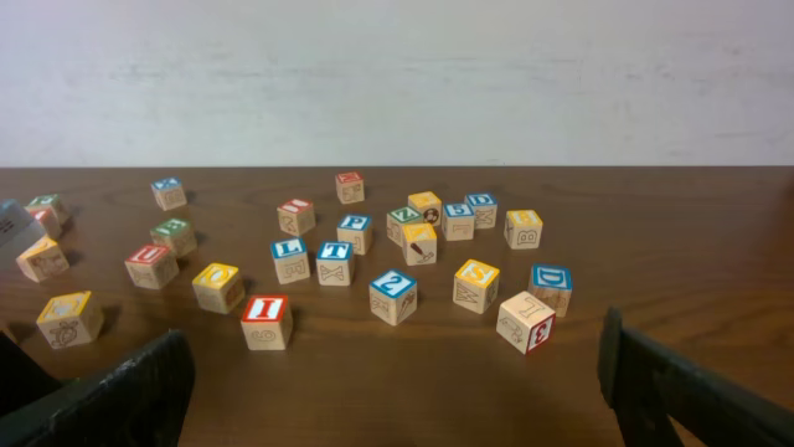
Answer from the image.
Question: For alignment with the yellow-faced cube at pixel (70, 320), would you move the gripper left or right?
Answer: I'm going with left.

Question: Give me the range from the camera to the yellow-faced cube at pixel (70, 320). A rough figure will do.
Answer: Approximately 310 millimetres.

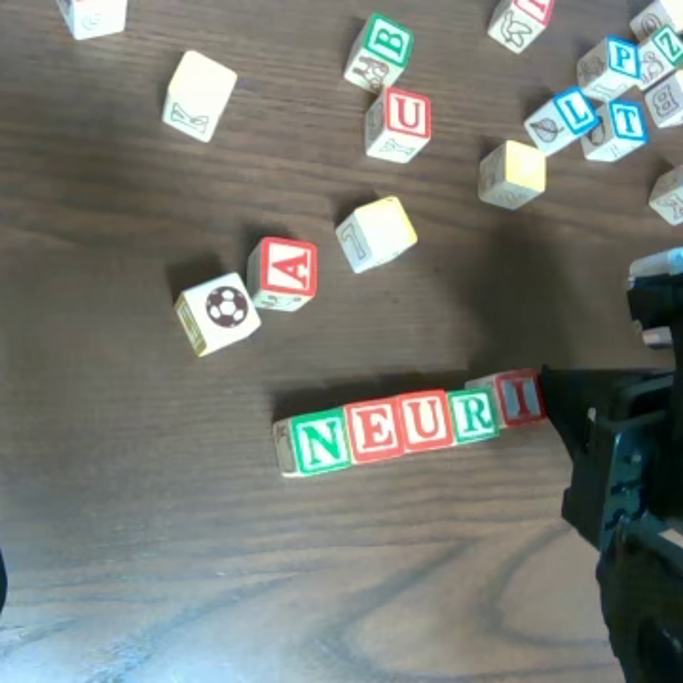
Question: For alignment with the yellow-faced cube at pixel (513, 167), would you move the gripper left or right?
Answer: I'm going with right.

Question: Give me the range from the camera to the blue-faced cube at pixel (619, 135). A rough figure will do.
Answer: Approximately 425 millimetres.

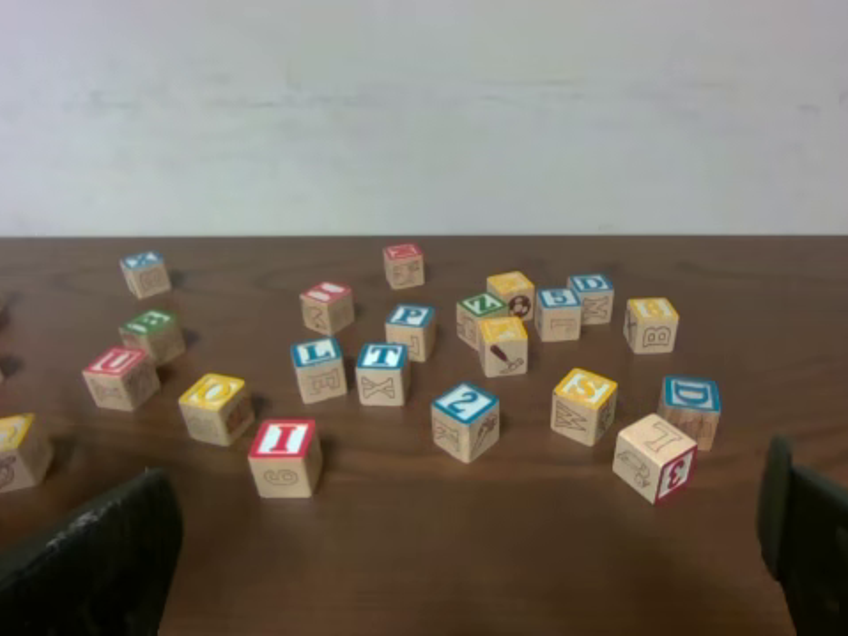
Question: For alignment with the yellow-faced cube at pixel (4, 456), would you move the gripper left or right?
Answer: I'm going with left.

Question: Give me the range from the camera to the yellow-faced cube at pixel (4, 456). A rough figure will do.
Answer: Approximately 310 millimetres.

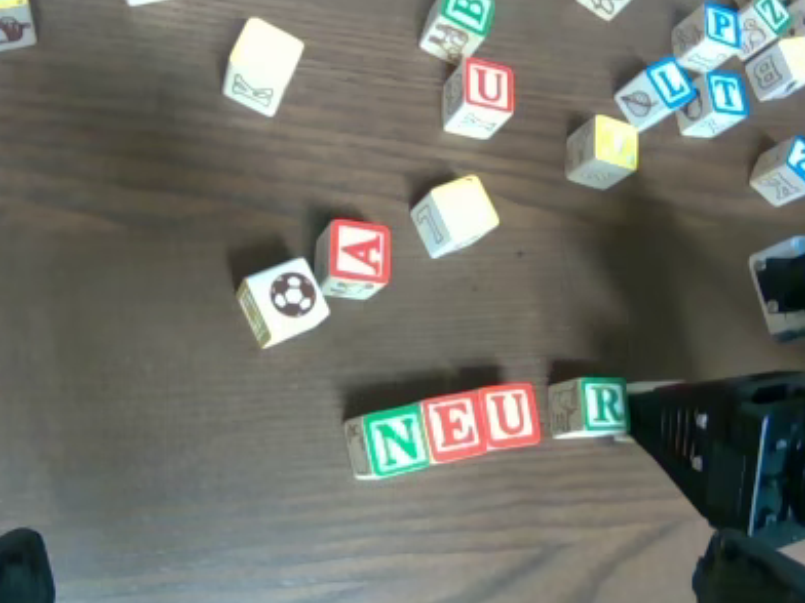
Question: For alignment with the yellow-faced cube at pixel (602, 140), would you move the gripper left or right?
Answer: I'm going with right.

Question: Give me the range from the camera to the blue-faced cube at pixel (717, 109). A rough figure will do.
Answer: Approximately 425 millimetres.

